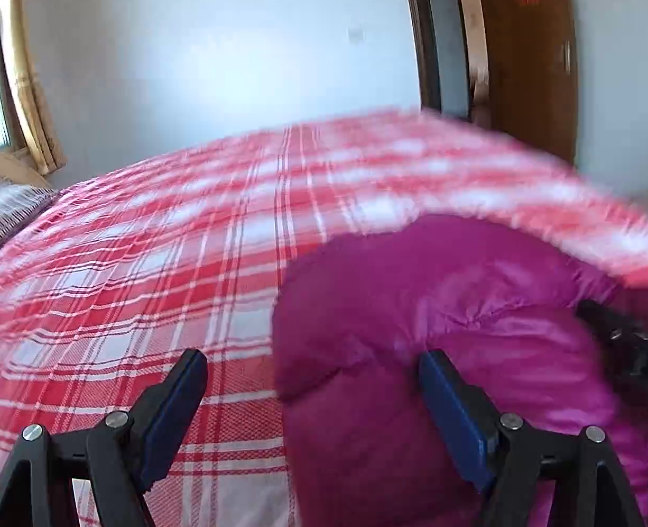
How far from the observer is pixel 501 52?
180.5 centimetres

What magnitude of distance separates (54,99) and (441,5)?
4.040m

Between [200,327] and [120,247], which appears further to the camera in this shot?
[120,247]

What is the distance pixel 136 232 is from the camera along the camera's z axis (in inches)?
19.24

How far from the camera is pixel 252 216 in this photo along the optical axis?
17.91 inches

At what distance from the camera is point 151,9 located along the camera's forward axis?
4.510ft

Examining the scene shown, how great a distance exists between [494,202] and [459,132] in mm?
474

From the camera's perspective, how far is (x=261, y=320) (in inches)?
10.45

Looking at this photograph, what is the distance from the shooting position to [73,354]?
25.2 centimetres

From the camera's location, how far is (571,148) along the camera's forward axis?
152.6 centimetres

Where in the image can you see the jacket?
(379, 421)

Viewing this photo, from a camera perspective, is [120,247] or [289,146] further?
[289,146]

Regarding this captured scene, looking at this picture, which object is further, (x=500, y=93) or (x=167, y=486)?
(x=500, y=93)

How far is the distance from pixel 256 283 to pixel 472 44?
169.05 inches

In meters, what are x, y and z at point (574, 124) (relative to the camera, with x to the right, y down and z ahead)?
(1.563, -0.851, 1.426)

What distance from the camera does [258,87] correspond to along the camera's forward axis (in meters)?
1.823

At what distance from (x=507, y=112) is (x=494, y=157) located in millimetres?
2088

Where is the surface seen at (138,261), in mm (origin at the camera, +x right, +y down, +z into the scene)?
(-256, -3, 398)
